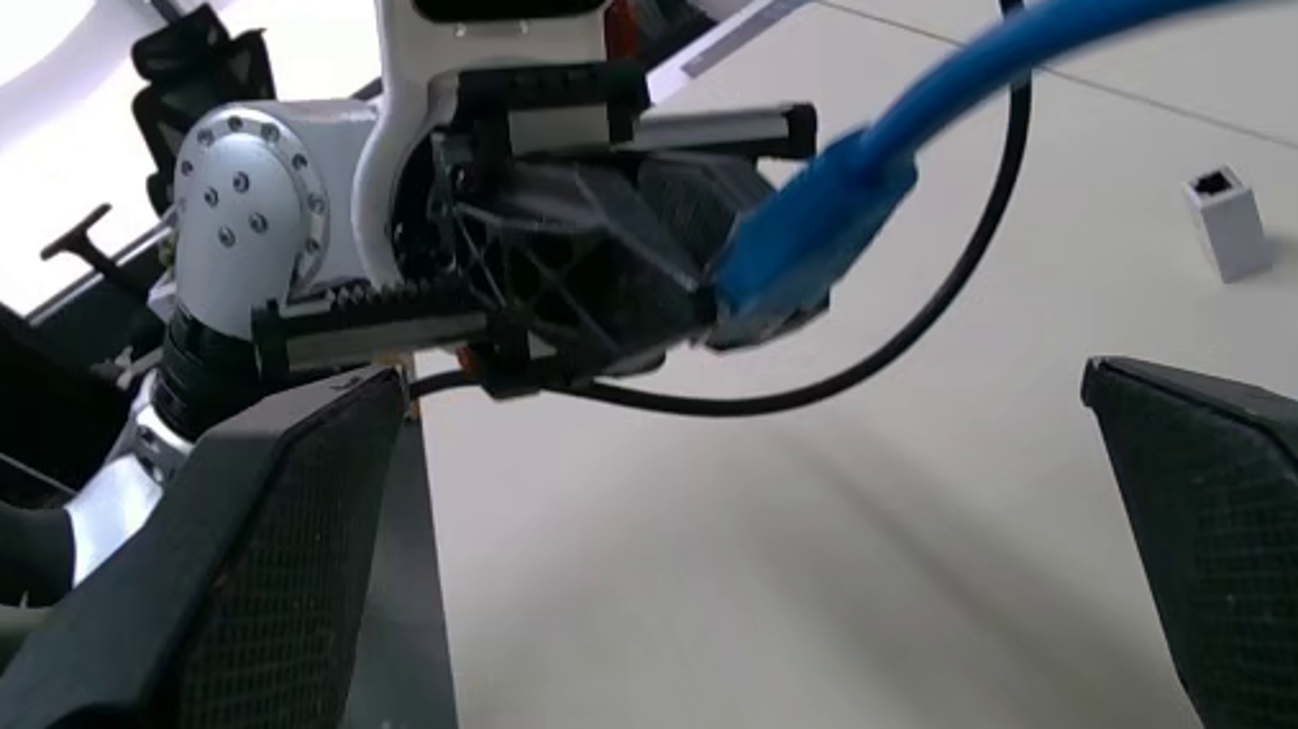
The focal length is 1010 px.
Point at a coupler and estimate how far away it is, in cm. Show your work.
Position in the image: (1222, 226)
Opposite edges: (1211, 172), (1246, 276)
Span in the image = sqrt((1246 - 1211)^2 + (276 - 172)^2) = 110 px
True span ≈ 3.8 cm
Depth = focal length * true span / span in the image = 1010 * 3.8 / 110 = 34.9 cm
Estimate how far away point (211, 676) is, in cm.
6.1
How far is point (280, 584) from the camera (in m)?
0.07
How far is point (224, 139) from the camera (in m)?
0.28
